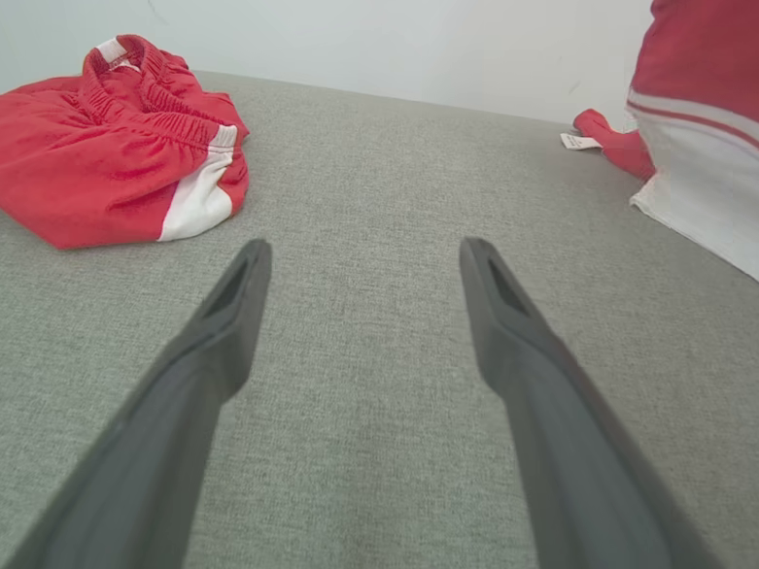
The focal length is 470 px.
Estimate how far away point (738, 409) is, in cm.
21.2
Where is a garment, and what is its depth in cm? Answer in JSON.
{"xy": [102, 150], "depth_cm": 24.2}
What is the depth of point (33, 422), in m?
0.18
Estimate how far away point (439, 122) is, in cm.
42.1
